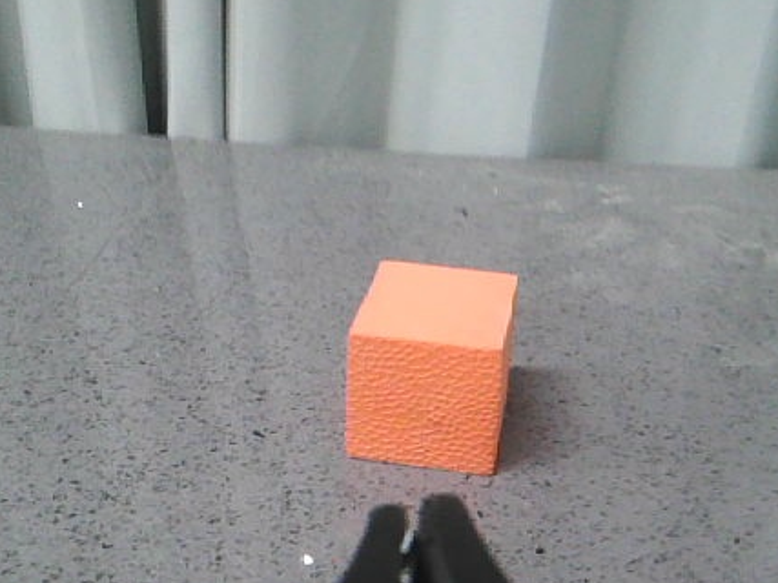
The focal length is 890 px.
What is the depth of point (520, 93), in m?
0.660
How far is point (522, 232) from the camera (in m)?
0.561
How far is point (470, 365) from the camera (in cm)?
33.2
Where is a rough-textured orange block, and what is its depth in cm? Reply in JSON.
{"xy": [429, 357], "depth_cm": 33.3}
